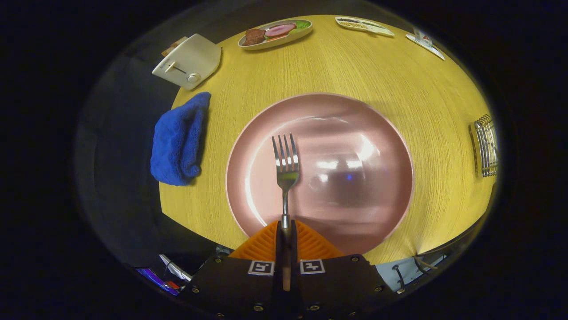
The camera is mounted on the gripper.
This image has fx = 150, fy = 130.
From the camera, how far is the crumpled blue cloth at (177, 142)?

about 7 inches

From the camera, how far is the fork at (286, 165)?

about 6 inches

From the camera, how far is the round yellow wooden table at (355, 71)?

about 6 inches

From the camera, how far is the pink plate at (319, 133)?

about 6 inches

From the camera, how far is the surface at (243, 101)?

about 8 inches

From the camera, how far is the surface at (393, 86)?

about 5 inches

